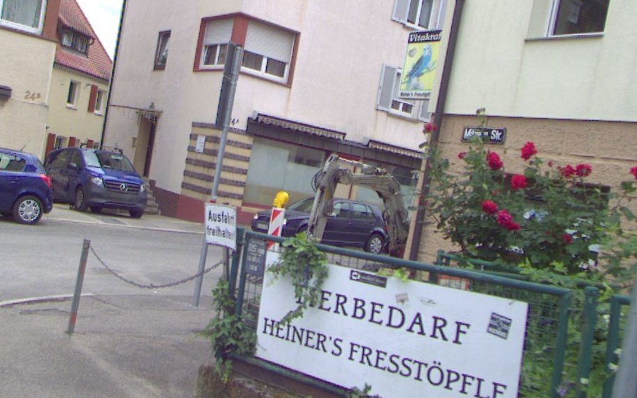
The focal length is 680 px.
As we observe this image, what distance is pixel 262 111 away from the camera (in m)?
20.8

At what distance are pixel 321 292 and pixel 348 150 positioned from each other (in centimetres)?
1932

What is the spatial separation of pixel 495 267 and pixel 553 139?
2.60 metres

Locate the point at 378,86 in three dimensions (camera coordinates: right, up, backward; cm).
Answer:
(193, 364, -2355)

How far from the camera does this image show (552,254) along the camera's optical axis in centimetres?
532

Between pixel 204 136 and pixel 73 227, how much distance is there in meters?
6.78

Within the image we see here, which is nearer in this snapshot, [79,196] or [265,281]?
[265,281]

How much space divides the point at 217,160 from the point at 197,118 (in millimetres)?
1845

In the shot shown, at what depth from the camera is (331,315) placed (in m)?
3.65

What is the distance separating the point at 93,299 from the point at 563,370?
568cm

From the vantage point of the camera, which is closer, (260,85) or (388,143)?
(260,85)

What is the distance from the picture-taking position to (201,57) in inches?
852

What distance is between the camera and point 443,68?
9.03 m

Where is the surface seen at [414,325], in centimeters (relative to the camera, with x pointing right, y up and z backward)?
(46, -60, -345)

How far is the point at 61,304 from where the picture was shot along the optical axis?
761 centimetres

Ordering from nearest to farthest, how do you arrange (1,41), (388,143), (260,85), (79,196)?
(1,41), (79,196), (260,85), (388,143)

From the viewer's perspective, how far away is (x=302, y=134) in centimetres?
2164

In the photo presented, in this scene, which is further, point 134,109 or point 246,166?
point 134,109

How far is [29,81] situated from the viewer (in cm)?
1636

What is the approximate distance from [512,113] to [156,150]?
16824 mm

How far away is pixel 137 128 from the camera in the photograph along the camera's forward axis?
80.5 feet

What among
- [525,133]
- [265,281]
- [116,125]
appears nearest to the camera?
[265,281]

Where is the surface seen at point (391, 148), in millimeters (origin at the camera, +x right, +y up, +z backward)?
(2462, 1668, -24163)
